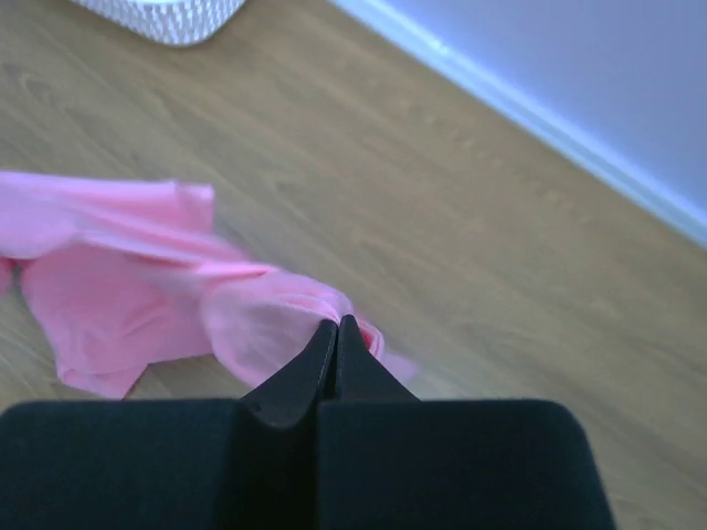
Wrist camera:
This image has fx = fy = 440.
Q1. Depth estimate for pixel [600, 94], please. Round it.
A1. Approximately 0.47 metres.

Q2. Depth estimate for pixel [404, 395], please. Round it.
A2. Approximately 0.08 metres.

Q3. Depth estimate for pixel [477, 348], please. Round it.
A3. Approximately 0.43 metres.

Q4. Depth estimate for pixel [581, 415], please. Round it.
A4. Approximately 0.42 metres.

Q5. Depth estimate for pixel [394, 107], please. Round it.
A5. Approximately 0.51 metres.

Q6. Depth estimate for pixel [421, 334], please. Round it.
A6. Approximately 0.43 metres.

